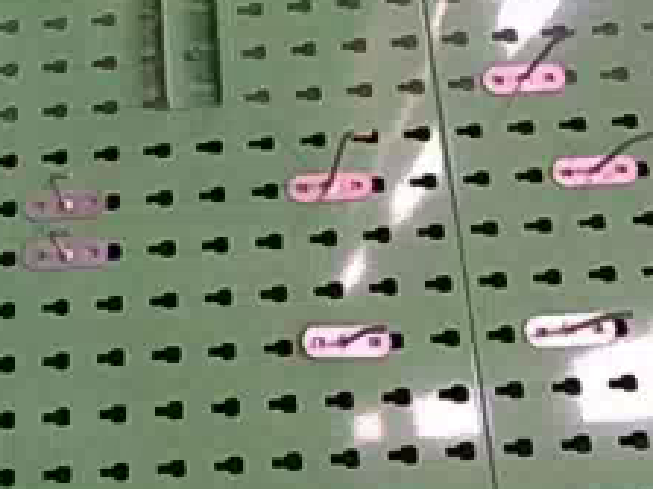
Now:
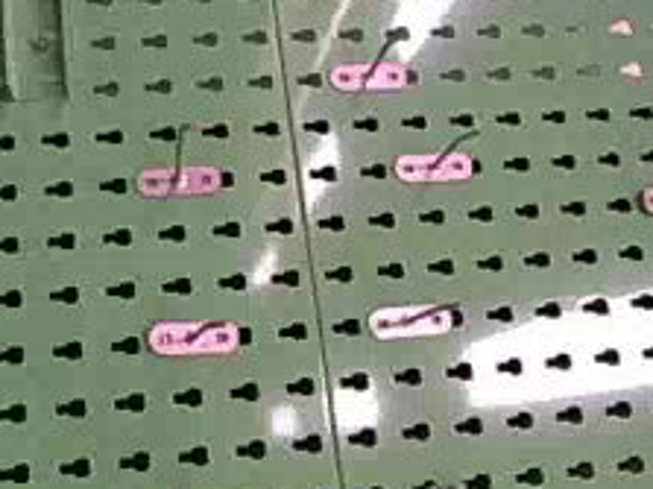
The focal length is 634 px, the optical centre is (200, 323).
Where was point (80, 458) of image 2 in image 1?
[234, 455]
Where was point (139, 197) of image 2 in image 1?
[291, 203]
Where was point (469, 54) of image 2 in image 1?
[634, 51]
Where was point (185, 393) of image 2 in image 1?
[337, 396]
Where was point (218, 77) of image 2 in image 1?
[367, 83]
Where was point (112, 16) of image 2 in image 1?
[263, 25]
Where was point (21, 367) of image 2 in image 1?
[178, 366]
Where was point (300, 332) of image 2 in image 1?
[453, 338]
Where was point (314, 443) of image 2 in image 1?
[468, 451]
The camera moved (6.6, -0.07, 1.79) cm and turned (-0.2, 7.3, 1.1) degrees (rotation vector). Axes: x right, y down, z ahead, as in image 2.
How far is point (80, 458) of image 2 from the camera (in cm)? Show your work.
In image 1: (234, 455)
Lens distortion: small
With the camera's turn undone = (234, 455) rotated by (0.2, -7.3, -1.1) degrees = (156, 453)
Shift in x = 156 − 80 = 76 px
Pixels from centre = 156 − 200 = -44 px
Depth = (focal length × move right − pixels from centre × move ahead) ÷ shift = (634 × 6.6 − (-44) × 1.79) ÷ 76 = (4184.4 − (-78.76)) ÷ 76 = 4263.16 ÷ 76 = 56.1 cm
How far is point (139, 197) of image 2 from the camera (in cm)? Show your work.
In image 1: (291, 203)
Lens distortion: small
With the camera's turn undone = (291, 203) rotated by (0.2, -7.3, -1.1) degrees = (207, 201)
Shift in x = 207 − 139 = 68 px
Pixels from centre = 207 − 200 = 7 px
Depth = (focal length × move right − pixels from centre × move ahead) ÷ shift = (634 × 6.6 − 7 × 1.79) ÷ 68 = (4184.4 − 12.53) ÷ 68 = 4171.87 ÷ 68 = 61.4 cm
